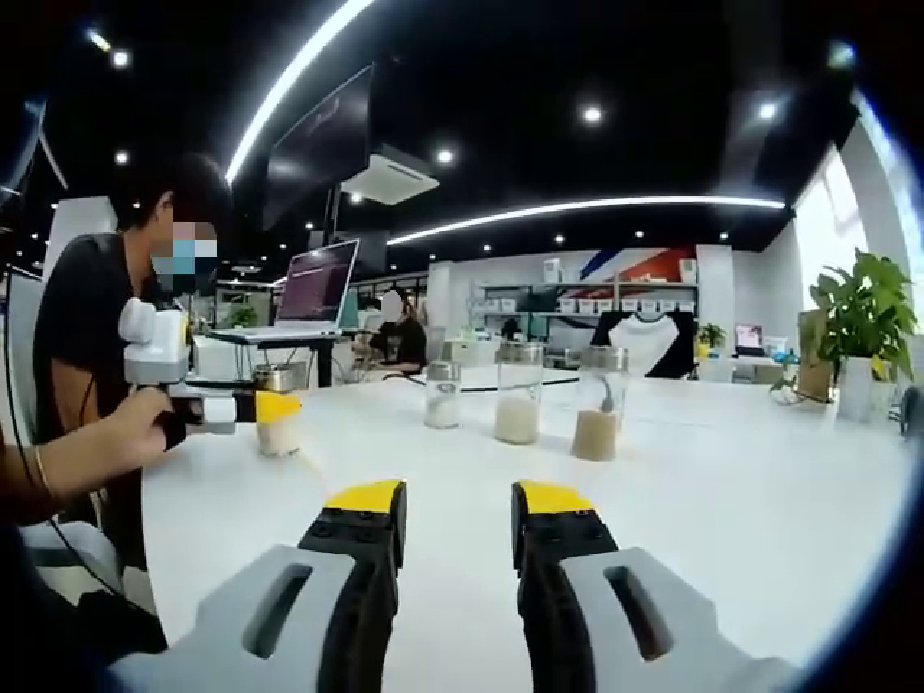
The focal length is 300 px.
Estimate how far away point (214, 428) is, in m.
0.196
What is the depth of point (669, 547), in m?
0.129
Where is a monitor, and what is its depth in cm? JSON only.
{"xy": [319, 275], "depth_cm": 77.1}
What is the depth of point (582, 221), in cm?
468.1
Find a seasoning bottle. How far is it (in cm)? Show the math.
Position in the image: (517, 357)
Endpoints: (498, 392), (540, 393)
Size in pixels = √((540 − 498)² + (393 − 392)²) = 42 px
Physical size ≈ 5.0 cm
Distance = focal length × physical size ÷ size in pixels = 300 × 5.0 ÷ 42 = 35.7 cm
